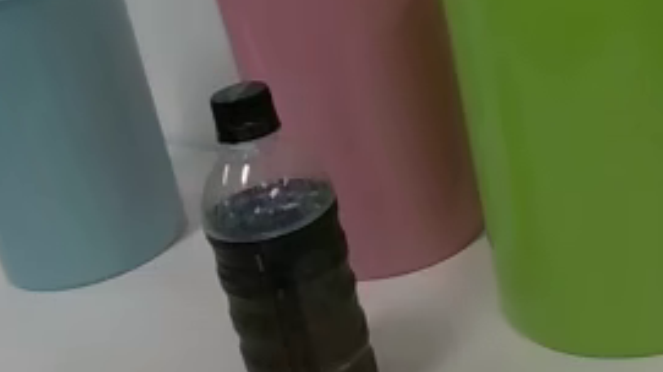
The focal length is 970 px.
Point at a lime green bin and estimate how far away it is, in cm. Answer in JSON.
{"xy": [615, 116], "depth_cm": 45.9}
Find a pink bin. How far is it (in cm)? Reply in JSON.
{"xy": [353, 84], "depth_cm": 59.0}
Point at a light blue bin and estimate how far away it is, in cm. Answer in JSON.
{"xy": [45, 116], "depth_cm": 66.9}
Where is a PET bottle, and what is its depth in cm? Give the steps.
Position in the image: (287, 272)
Edge pixels: (219, 275), (346, 237)
Size in pixels = √((346 - 219)² + (275 - 237)²) = 133 px
Physical size ≈ 6.6 cm
Distance from the camera = focal length × physical size / size in pixels = 970 × 6.6 / 133 = 48.1 cm
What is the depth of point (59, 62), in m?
0.661
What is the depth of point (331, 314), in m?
0.486
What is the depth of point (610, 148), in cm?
46.6
